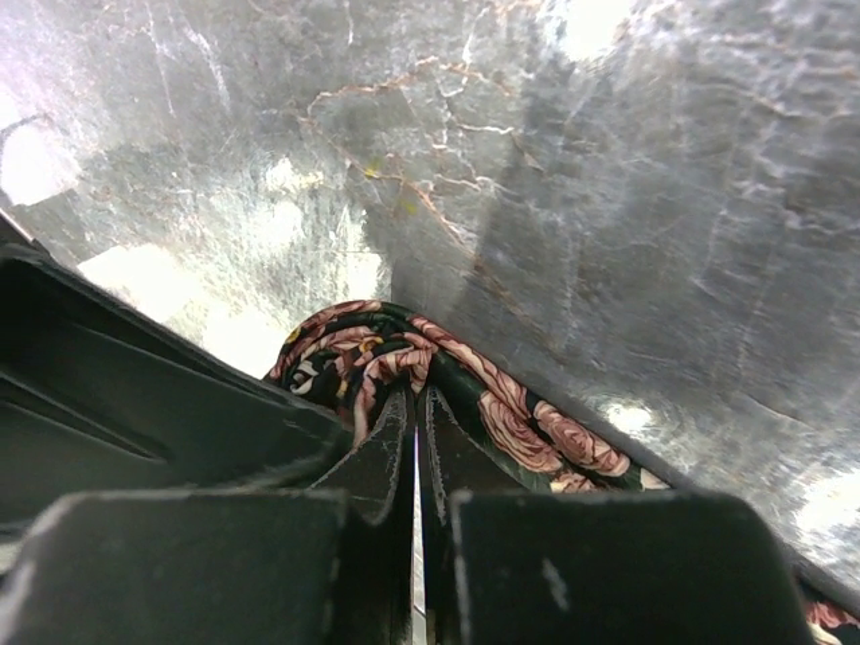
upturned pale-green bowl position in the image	no upturned pale-green bowl in this image
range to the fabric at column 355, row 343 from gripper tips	2.4 centimetres
